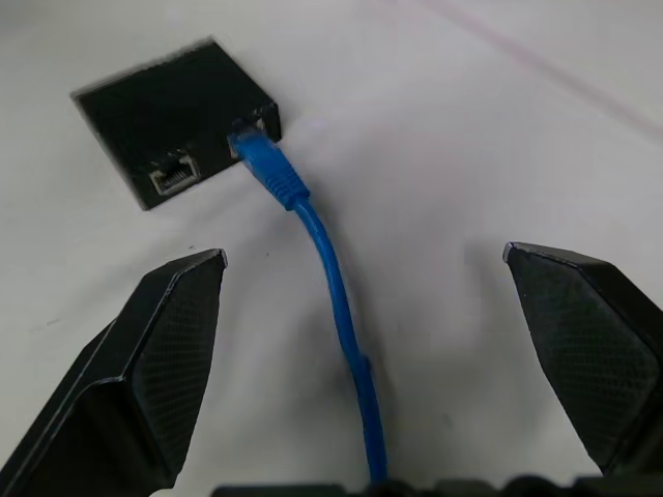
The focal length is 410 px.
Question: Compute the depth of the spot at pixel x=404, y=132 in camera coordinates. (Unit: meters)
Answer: 0.160 meters

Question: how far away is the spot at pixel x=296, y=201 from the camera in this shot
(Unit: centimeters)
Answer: 13.1 centimeters

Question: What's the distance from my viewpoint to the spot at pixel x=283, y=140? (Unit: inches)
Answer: 6.1 inches

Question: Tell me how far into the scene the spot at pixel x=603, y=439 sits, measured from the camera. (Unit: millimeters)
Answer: 70 millimeters

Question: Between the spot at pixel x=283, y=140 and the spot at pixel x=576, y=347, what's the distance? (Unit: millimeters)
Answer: 117 millimeters

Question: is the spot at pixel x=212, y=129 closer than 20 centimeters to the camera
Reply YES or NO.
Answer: YES

